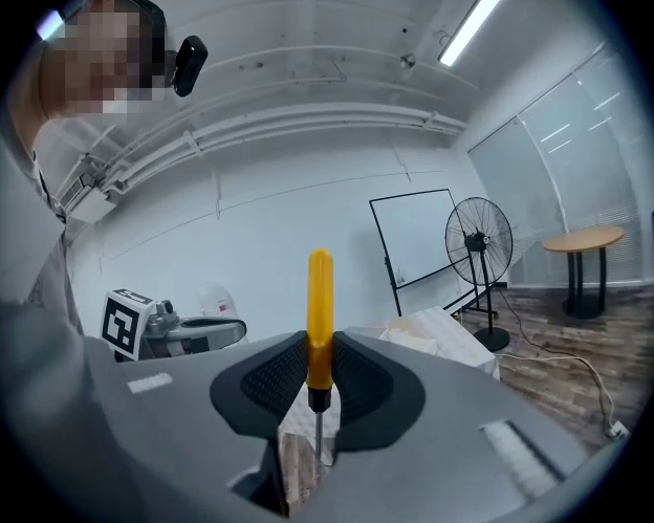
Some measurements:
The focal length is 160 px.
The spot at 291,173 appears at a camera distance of 1.69 metres.
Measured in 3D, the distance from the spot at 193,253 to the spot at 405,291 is 2.46 metres.
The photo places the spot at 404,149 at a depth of 1.94 metres.
